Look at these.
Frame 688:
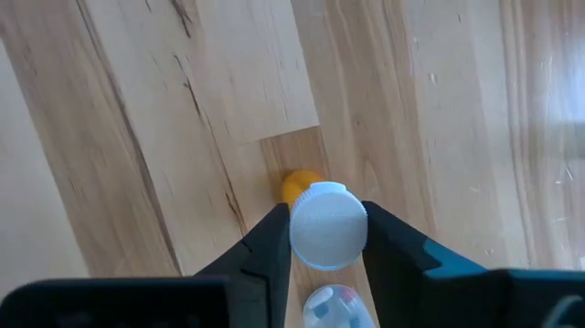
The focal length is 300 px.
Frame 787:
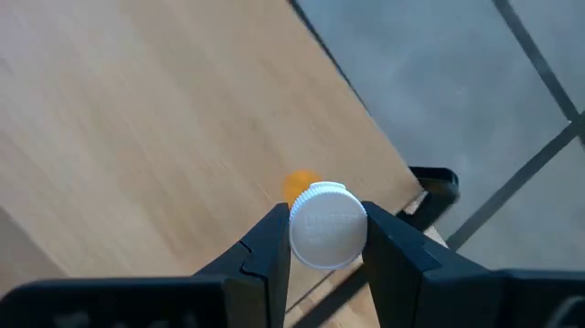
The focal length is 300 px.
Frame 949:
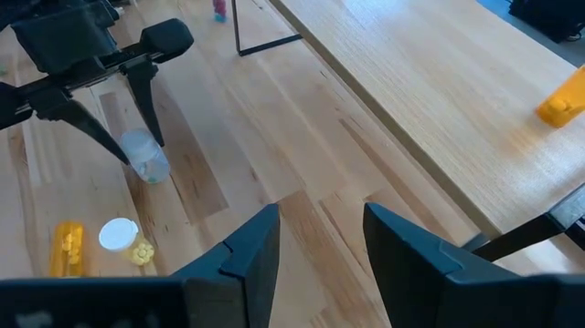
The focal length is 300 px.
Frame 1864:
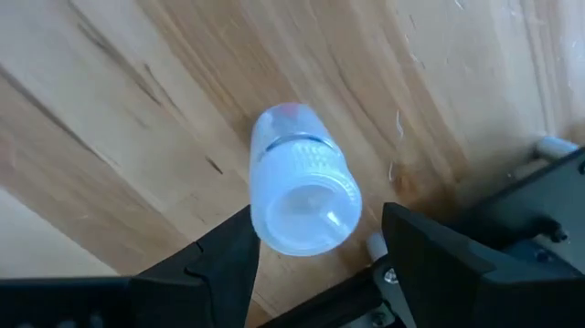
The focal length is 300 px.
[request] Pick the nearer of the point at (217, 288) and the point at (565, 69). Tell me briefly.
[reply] The point at (217, 288), it seems.
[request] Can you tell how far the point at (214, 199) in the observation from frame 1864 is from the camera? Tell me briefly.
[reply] Roughly 14.6 cm.
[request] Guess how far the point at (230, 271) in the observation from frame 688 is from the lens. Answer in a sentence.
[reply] The camera is 6.0 cm from the point at (230, 271) in the observation from frame 688.
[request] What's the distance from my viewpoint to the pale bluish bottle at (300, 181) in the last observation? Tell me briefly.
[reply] 7.8 cm or so.
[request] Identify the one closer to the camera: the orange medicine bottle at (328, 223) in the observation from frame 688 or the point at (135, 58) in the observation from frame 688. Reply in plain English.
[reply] the orange medicine bottle at (328, 223) in the observation from frame 688
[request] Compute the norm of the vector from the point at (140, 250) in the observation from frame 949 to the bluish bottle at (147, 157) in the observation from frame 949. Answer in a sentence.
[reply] I'd say 9.0 cm.
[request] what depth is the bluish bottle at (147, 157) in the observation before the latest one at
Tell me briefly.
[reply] Around 28.5 cm.
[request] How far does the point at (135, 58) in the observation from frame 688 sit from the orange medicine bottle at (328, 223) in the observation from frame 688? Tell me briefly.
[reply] Straight line: 12.0 cm.
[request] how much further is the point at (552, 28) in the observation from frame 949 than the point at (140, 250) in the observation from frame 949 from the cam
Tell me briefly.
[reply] By about 177.3 cm.
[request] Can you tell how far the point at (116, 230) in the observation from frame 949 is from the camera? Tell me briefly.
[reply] 23.5 cm or so.
